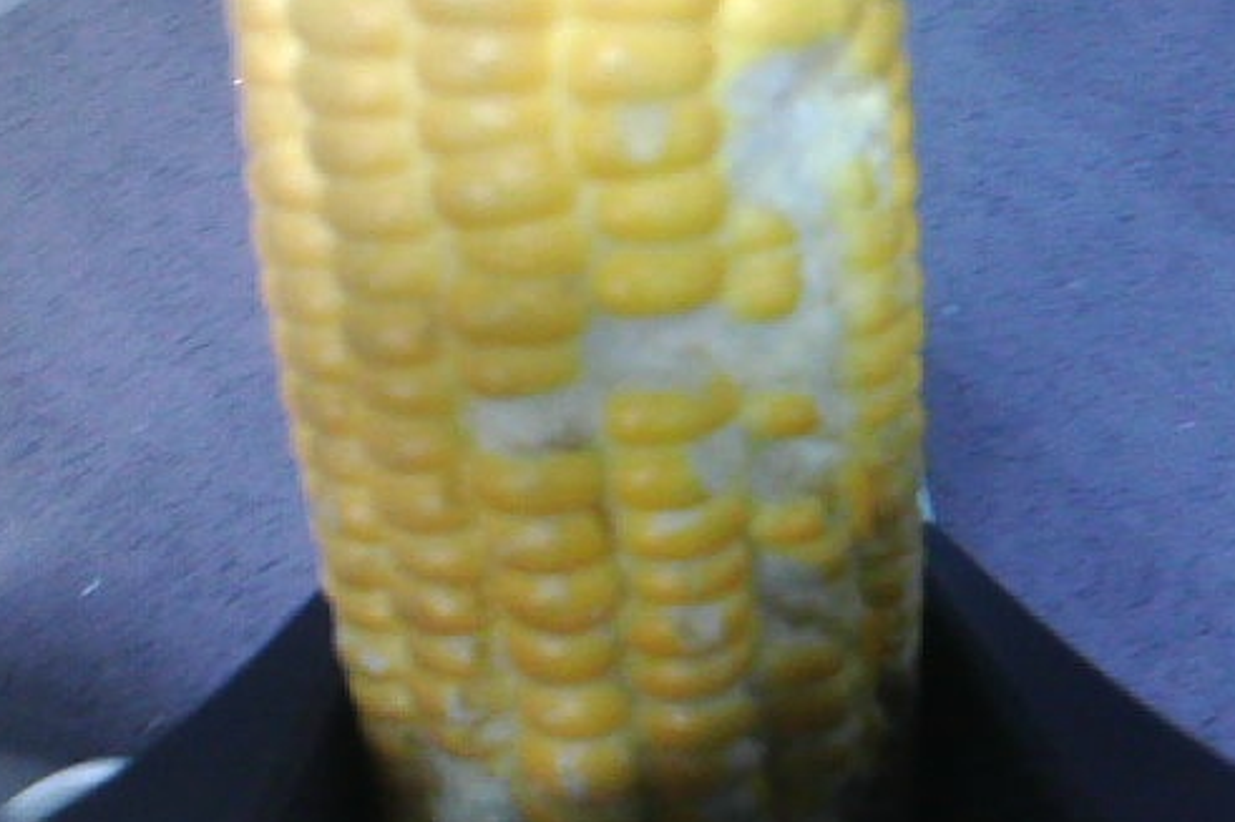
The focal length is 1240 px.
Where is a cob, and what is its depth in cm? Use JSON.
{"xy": [567, 1], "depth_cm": 7.1}
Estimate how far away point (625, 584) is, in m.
0.081
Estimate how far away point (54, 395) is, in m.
0.456
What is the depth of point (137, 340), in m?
0.462
